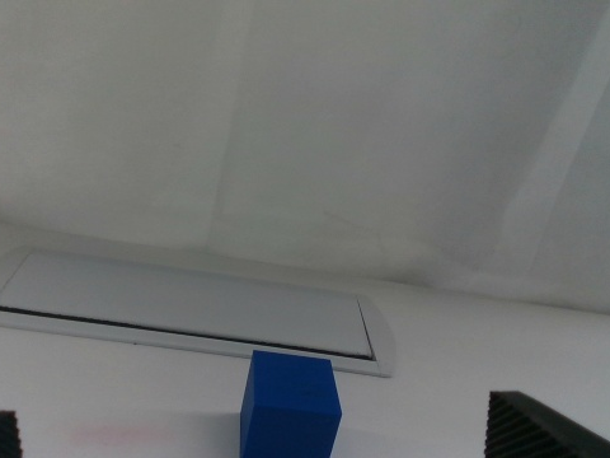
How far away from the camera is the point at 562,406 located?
460 millimetres

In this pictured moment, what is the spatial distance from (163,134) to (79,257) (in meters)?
0.132

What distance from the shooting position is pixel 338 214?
565 millimetres

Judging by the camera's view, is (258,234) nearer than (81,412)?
No

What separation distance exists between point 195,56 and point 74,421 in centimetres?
30.2

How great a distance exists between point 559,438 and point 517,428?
0.037 ft

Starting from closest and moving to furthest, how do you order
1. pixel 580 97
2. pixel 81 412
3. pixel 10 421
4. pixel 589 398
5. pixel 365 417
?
pixel 10 421
pixel 81 412
pixel 365 417
pixel 589 398
pixel 580 97

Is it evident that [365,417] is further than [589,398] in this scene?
No

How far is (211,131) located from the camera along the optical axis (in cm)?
51.4

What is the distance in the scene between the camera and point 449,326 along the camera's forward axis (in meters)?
0.538

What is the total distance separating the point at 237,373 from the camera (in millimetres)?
406

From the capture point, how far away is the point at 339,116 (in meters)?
0.518

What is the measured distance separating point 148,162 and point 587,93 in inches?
15.78

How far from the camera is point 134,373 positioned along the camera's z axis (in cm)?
38.4

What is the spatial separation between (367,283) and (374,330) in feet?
0.298

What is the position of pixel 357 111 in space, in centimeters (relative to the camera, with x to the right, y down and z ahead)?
(4.7, -10.5, 51.7)

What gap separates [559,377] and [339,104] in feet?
0.979

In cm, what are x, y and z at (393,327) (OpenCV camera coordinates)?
(7.8, 8.8, 51.5)

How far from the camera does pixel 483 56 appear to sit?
0.506m

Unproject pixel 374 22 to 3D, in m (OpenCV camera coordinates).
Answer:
(0.057, -0.172, 0.483)

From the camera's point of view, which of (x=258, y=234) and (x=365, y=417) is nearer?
(x=365, y=417)

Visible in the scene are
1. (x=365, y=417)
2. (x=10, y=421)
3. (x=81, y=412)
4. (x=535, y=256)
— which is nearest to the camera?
(x=10, y=421)

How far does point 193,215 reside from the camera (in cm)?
55.2
